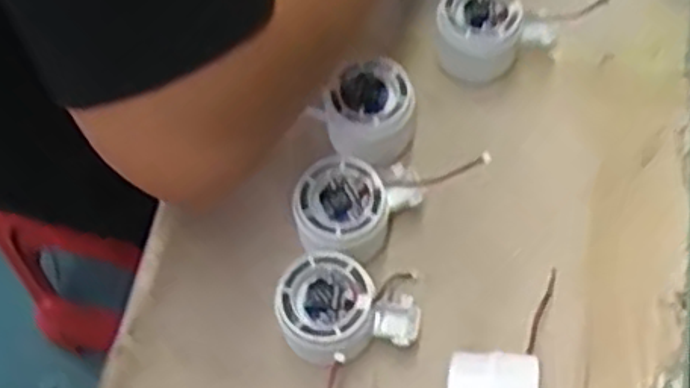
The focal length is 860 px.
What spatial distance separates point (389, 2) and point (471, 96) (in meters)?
0.107

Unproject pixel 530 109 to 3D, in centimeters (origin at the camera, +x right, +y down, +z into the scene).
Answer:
(13.4, -6.1, 62.3)

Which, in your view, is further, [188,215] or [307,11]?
[188,215]

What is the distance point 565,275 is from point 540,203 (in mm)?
66

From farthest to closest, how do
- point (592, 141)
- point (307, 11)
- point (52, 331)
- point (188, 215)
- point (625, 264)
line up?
point (52, 331)
point (592, 141)
point (625, 264)
point (188, 215)
point (307, 11)

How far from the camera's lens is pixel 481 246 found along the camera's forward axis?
571 millimetres

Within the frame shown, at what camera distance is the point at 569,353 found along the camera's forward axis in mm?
511

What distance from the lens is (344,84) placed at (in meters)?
0.568

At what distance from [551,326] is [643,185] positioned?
5.15 inches

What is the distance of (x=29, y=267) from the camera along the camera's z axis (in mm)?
1167

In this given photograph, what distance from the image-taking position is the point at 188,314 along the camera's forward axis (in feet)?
1.857

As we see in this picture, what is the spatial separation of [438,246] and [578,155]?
0.122 m

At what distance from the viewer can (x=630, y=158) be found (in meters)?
0.591

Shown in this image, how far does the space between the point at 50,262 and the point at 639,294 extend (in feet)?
3.216

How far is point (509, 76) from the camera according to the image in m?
0.626

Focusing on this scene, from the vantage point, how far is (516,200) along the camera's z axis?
1.932ft

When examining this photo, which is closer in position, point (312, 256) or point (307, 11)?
point (307, 11)

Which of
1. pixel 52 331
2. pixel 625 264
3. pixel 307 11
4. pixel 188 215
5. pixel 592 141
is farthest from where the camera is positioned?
pixel 52 331

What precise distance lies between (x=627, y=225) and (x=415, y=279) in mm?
142

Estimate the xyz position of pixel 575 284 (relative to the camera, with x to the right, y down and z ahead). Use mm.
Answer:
(143, 56, 533)

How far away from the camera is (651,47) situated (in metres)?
0.617

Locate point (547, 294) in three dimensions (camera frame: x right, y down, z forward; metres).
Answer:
(0.123, 0.061, 0.524)
